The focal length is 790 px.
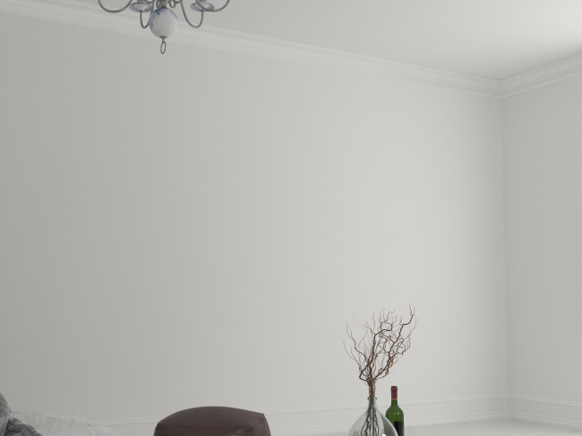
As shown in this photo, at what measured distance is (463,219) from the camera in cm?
702

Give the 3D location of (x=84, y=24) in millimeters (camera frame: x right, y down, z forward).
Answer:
(-1418, -1328, 5399)

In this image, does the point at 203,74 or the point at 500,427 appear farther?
the point at 500,427

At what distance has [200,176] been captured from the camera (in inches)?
227

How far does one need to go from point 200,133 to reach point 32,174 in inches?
50.2

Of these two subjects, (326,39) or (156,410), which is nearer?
(156,410)

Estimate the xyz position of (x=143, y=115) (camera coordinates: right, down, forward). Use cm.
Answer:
(-104, -73, 558)

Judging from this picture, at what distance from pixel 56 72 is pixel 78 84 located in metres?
0.17

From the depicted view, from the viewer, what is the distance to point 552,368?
6.69m

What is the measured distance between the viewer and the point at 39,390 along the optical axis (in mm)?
5014

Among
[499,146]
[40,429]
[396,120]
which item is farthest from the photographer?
[499,146]

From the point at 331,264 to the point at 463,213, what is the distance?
4.83 ft

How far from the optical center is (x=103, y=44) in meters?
5.47

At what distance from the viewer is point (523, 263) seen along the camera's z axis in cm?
703

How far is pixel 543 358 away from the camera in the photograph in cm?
678

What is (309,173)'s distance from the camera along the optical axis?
624 centimetres

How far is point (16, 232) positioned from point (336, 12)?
2.65m

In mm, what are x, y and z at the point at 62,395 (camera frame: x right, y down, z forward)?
(-1494, 1164, 5085)

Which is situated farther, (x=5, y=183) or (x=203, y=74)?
(x=203, y=74)

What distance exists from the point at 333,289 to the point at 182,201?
1439 mm

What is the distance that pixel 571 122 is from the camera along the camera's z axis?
6689 mm

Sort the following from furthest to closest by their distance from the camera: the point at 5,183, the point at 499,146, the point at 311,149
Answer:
the point at 499,146, the point at 311,149, the point at 5,183

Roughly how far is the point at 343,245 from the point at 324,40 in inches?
63.3
